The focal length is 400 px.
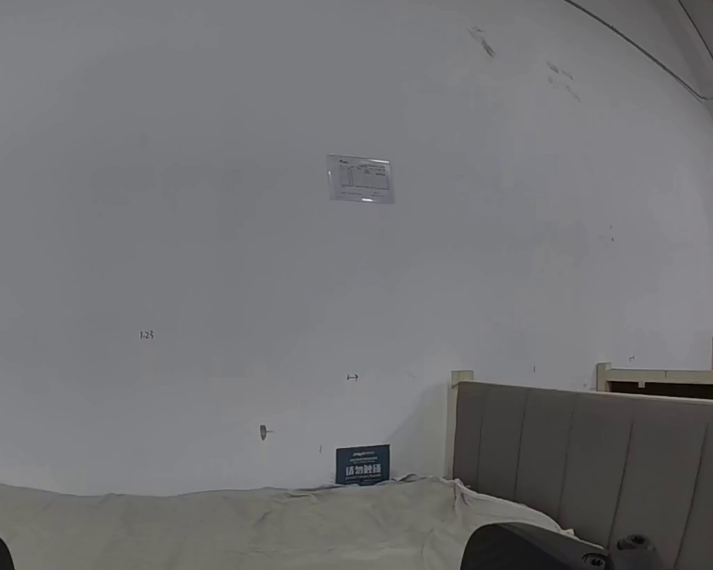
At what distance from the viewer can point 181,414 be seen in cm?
99.2

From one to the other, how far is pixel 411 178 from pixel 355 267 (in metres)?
0.394

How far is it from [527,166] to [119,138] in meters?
1.539

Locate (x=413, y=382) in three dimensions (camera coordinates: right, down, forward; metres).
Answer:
(0.188, 0.300, 1.242)

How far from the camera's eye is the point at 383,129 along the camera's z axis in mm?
1372

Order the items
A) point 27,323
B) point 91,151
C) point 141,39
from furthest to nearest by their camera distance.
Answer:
point 141,39, point 91,151, point 27,323

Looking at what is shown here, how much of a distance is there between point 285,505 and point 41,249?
102.9 centimetres

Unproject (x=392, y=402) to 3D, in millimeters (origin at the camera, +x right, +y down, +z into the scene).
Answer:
(121, 355, 1208)

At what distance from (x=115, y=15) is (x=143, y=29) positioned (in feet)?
0.536

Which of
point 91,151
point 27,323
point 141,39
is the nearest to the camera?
point 27,323

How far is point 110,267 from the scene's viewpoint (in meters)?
0.995

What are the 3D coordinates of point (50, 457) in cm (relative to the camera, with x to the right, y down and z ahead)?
(-85.8, 49.4, 83.0)

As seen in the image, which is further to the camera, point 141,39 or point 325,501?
point 141,39

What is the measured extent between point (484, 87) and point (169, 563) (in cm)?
193.6

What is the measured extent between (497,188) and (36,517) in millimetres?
1794

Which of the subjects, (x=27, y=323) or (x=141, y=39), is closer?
(x=27, y=323)

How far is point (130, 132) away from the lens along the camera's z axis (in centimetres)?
107.9

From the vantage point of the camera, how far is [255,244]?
1150 mm

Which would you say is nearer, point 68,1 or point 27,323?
point 27,323

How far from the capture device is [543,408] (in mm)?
815

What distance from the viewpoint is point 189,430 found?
991mm

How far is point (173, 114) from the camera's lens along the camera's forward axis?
3.727 feet

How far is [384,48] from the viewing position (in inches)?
57.40
